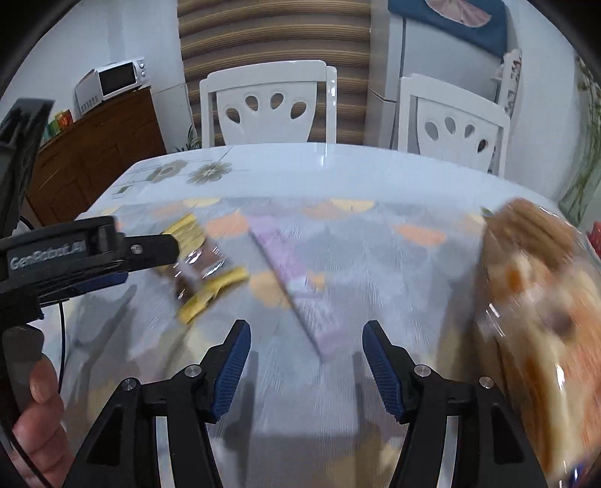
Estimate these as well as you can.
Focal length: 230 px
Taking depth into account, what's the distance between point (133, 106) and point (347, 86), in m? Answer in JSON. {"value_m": 1.394}
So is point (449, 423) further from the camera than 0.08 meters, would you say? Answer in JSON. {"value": true}
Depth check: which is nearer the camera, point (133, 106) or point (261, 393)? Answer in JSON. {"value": "point (261, 393)"}
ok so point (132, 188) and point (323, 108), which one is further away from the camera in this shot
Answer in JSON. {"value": "point (323, 108)"}
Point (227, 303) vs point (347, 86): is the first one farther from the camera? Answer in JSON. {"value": false}
